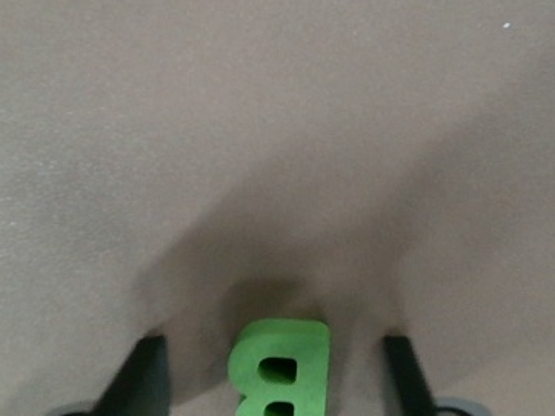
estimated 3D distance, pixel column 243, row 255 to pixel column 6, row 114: 67mm.
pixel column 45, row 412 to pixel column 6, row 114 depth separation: 23mm.
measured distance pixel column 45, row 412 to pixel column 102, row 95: 88mm.
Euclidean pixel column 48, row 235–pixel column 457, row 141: 105mm.
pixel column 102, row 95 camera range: 144mm.
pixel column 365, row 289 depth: 153mm.
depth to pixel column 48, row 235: 155mm.
